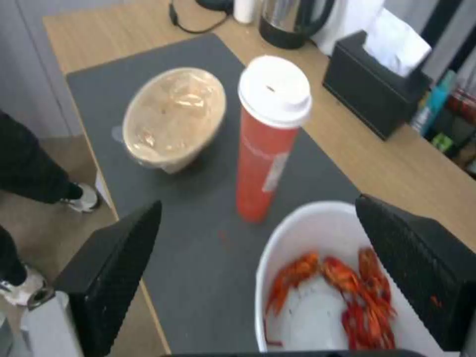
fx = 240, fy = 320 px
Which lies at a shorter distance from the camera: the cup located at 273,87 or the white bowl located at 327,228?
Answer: the cup
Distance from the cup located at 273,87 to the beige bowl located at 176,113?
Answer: 26.3 centimetres
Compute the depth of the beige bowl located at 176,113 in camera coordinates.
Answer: 47.6 centimetres
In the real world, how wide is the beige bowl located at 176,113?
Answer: 20.3 centimetres
